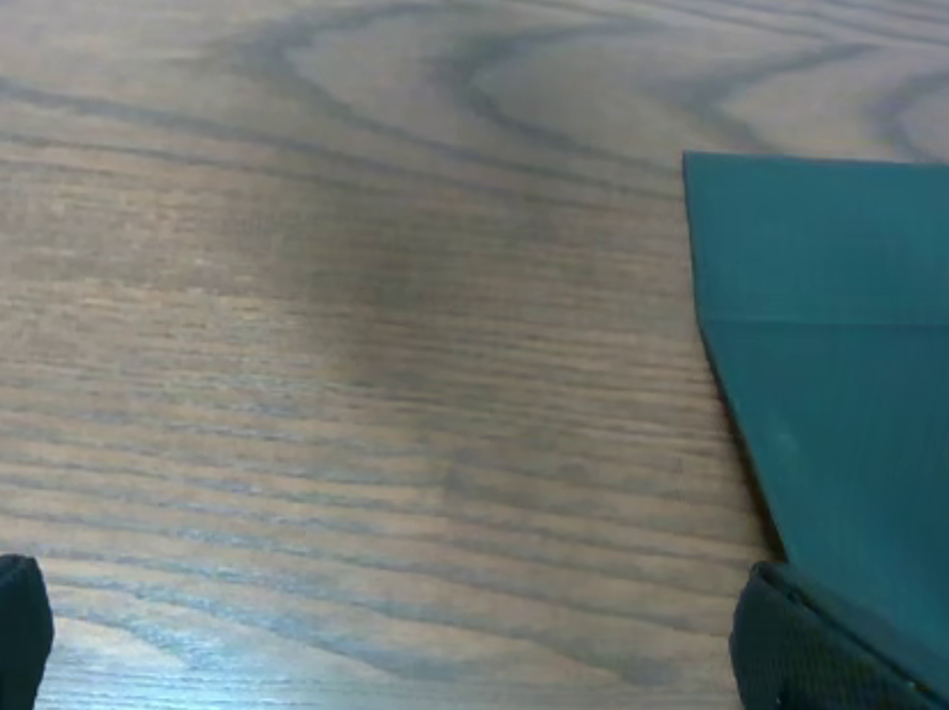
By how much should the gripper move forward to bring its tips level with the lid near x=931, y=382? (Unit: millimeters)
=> ~194 millimeters
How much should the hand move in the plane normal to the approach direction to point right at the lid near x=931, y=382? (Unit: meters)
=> 0.23 meters to the right and 0.08 meters down
